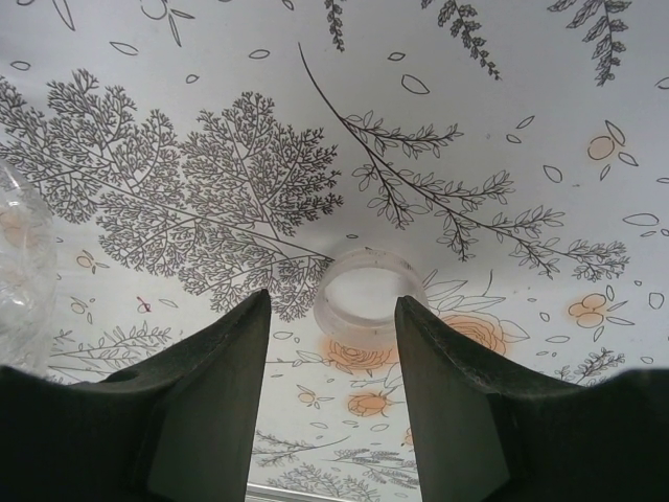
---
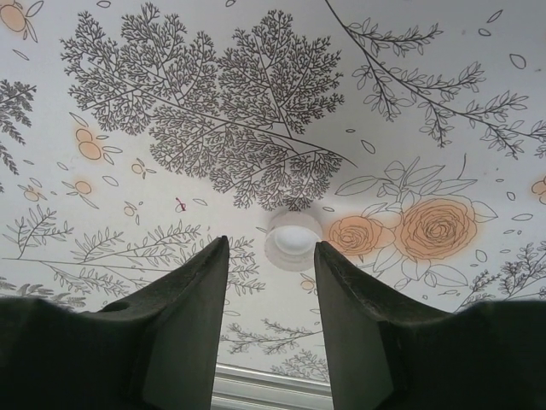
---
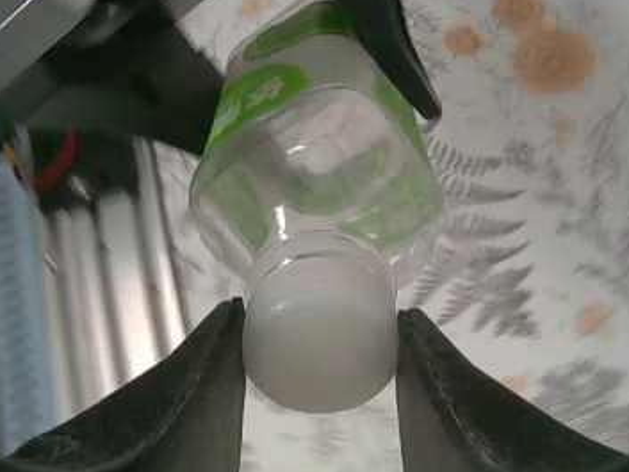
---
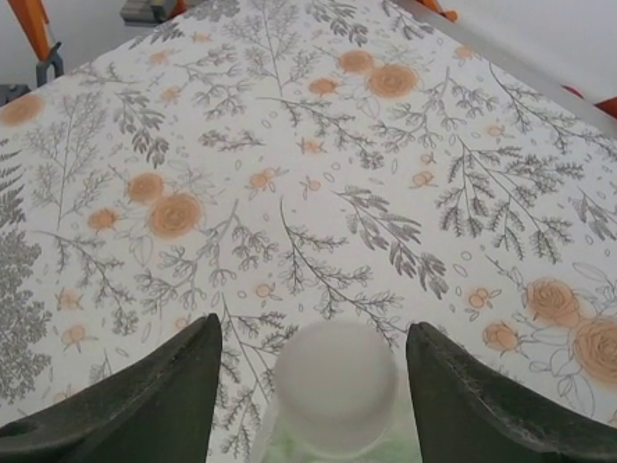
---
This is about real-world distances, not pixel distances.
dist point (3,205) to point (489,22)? 17.0 in
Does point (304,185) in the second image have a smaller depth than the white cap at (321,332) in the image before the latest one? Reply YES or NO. NO
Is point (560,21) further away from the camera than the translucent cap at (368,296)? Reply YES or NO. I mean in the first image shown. NO
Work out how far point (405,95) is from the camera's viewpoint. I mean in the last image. 17.1 in
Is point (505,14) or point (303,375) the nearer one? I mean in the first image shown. point (505,14)
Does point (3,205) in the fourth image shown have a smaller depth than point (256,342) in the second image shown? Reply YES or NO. NO
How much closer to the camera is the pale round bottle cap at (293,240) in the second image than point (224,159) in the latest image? 9.5 in
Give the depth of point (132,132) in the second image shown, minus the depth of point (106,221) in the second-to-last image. -11.9 in
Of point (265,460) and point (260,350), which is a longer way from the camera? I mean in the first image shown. point (265,460)
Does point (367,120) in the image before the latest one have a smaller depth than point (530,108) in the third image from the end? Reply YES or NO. NO
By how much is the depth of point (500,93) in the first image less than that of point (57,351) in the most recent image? 9.1 in
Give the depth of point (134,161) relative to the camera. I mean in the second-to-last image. 18.3 in
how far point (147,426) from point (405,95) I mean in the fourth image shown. 15.3 in
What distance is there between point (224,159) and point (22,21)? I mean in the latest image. 11.2 in
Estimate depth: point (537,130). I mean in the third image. 15.7 in
